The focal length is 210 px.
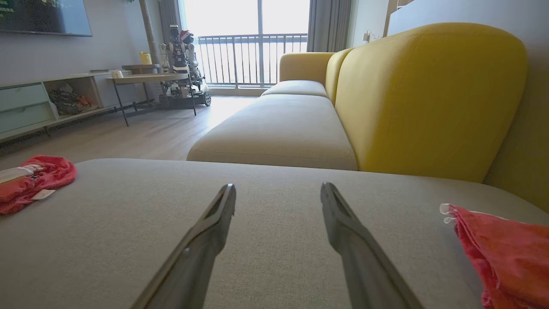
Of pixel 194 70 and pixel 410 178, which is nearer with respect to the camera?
pixel 410 178

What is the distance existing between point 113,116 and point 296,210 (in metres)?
3.167

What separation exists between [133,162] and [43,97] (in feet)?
6.711

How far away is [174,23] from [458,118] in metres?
4.236

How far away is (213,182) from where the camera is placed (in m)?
0.407

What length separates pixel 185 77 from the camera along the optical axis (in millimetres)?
2366

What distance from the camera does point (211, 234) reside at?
0.255 ft

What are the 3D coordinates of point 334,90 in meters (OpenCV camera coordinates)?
(0.460, -0.628, 1.623)

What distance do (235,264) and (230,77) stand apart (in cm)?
425.7

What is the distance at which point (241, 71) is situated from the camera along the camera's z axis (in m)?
3.899

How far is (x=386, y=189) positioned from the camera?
0.387m

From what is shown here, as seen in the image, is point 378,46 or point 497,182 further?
point 378,46

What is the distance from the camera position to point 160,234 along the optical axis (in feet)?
0.929

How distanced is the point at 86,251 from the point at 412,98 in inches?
26.94

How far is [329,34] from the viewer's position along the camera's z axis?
127.37 inches

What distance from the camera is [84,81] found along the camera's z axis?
2103 millimetres

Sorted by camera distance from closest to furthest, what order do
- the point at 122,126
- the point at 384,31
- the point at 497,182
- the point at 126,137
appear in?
the point at 497,182, the point at 384,31, the point at 126,137, the point at 122,126

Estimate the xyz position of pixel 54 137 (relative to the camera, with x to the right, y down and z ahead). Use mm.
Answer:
(-2054, -321, 1891)

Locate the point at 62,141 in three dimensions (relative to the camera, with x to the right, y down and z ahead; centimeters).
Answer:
(-187.9, -27.1, 180.6)

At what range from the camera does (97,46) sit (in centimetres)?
244.9

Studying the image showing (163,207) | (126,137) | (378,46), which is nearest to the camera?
(163,207)

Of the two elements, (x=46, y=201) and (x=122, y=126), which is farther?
(x=122, y=126)

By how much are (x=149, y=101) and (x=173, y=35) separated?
0.903 m
